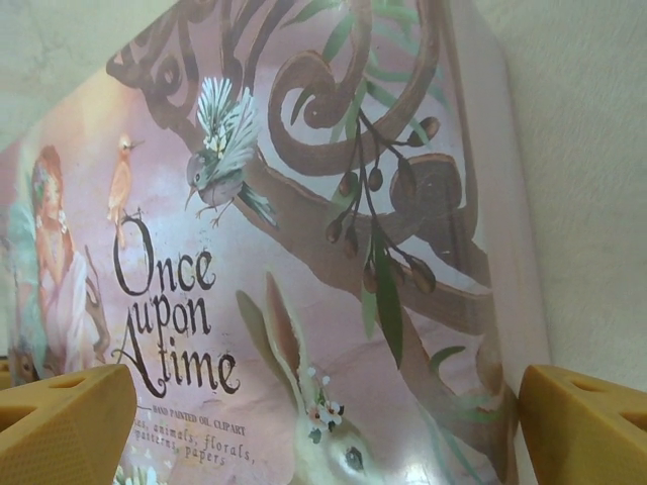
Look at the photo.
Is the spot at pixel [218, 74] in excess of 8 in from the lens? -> No
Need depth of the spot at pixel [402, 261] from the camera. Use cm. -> The depth is 8.3 cm.
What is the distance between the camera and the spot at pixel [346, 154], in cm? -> 8.8 cm.
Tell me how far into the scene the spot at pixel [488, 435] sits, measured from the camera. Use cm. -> Approximately 7.8 cm.
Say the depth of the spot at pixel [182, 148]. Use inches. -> The camera is 4.7 in from the spot at pixel [182, 148].
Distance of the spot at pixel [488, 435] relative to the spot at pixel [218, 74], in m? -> My estimate is 0.108 m.
